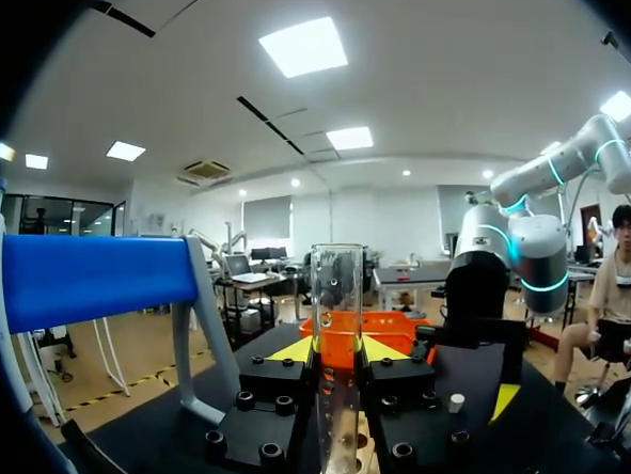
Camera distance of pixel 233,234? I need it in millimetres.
5947 millimetres

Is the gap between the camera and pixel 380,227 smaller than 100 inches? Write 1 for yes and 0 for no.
0

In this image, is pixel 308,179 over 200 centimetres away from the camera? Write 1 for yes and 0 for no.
1

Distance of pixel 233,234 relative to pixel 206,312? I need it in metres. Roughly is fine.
6.12 metres

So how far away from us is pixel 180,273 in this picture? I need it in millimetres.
209 millimetres

